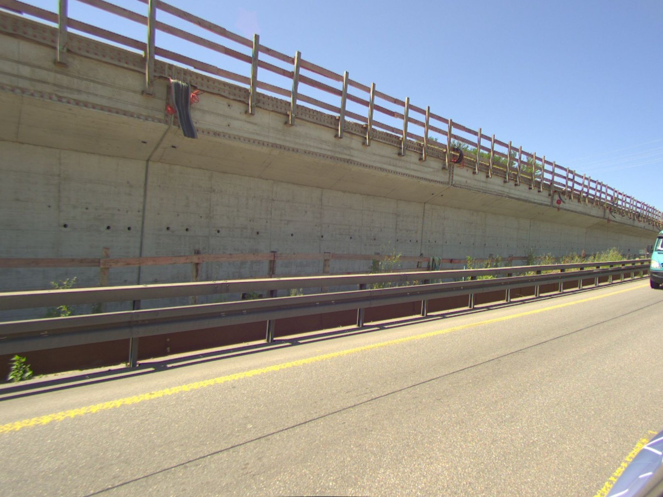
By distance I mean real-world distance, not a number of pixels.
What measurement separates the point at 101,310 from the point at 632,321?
1015cm

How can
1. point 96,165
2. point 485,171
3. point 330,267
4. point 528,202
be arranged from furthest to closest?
point 528,202, point 485,171, point 330,267, point 96,165

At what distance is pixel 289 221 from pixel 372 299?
4621mm

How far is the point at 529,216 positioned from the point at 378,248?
12.2m

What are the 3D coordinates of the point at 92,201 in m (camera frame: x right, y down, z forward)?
(-4.71, -0.89, 8.03)

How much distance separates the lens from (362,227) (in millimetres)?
13253

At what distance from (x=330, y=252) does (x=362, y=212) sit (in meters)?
3.27

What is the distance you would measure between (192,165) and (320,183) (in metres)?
3.77

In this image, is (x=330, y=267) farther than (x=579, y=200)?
No

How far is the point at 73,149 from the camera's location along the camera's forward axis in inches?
305

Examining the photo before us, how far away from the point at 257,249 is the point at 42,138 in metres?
5.09

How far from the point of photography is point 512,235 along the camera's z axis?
67.9 feet

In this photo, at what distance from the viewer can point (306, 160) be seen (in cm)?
1055

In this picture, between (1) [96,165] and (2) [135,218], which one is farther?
(2) [135,218]

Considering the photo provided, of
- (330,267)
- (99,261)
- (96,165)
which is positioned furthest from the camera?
(330,267)

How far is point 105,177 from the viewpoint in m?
8.17

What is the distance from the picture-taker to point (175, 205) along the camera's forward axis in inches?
360

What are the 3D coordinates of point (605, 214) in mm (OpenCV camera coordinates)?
(18471, -2234, 27974)

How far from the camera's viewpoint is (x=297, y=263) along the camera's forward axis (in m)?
11.6

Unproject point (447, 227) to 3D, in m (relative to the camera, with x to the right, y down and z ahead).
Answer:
(4.66, -0.81, 16.59)

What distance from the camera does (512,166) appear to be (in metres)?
17.7

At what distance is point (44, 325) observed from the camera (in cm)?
632
